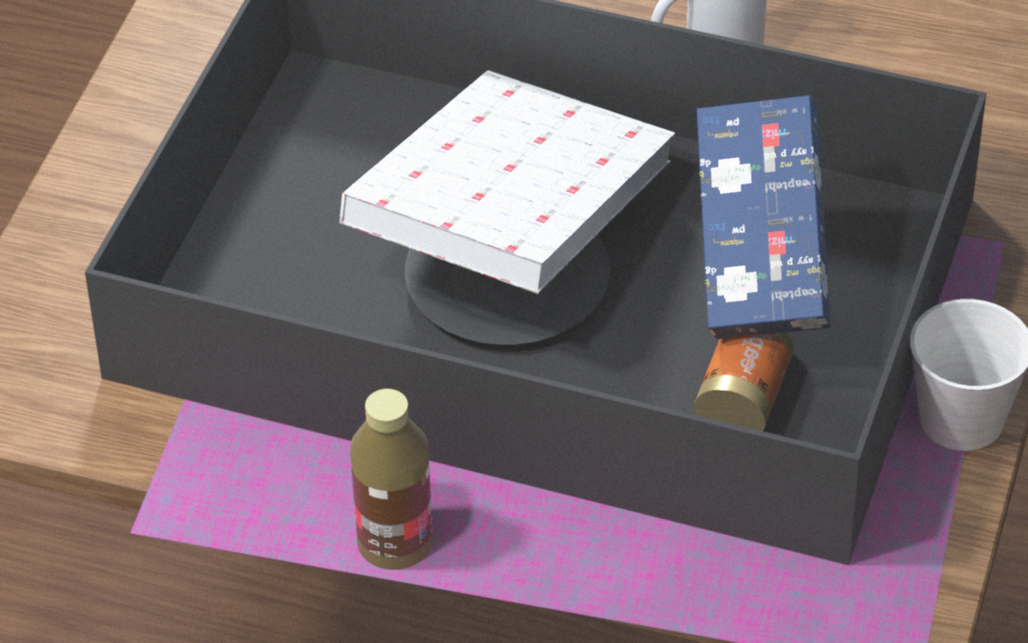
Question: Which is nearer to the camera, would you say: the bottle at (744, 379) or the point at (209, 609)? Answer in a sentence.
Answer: Depth-wise, of the bottle at (744, 379) and the point at (209, 609), the nearer is the bottle at (744, 379).

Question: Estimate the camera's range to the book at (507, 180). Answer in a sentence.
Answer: The book at (507, 180) lies at roughly 2.54 metres from the camera.

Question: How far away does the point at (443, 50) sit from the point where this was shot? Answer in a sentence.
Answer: The point at (443, 50) appears at a camera distance of 2.74 metres.

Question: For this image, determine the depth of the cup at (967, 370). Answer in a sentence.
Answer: The cup at (967, 370) sits 2.52 metres from the camera.

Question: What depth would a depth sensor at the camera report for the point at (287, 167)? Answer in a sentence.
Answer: The distance from the camera to the point at (287, 167) is 2.70 metres.

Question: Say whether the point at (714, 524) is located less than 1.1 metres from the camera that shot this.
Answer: no

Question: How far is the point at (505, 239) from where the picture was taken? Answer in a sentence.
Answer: The camera depth at the point at (505, 239) is 2.47 metres.

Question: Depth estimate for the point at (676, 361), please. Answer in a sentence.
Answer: From the lens, the point at (676, 361) is about 2.55 metres away.

